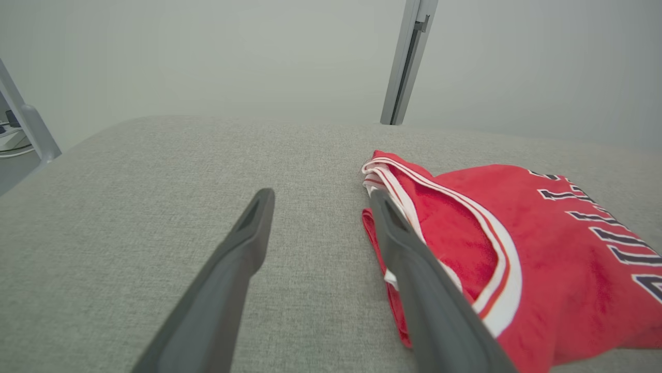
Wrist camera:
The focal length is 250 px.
Could you estimate how far the surface at x=81, y=331 is from the camera (cm)?
approx. 13.9 centimeters
Could you estimate how far the surface at x=569, y=225 is from the camera (cm)?
approx. 17.6 centimeters
Could you estimate how far the surface at x=560, y=39 is from the camera (cm)?
approx. 57.5 centimeters
Could you estimate how far the surface at x=380, y=332 is from the camera (cm)?
approx. 15.0 centimeters
Could you estimate how far the surface at x=206, y=167 is from the camera (cm)?
approx. 27.3 centimeters
Could you estimate how far the surface at x=589, y=69 is from the camera (cm)?
approx. 60.9 centimeters
How far from the surface at x=589, y=69 is the surface at x=80, y=29 (cm)?
approx. 124.4 centimeters
What is the depth value of the surface at x=80, y=29 (cm)?
approx. 56.4 centimeters
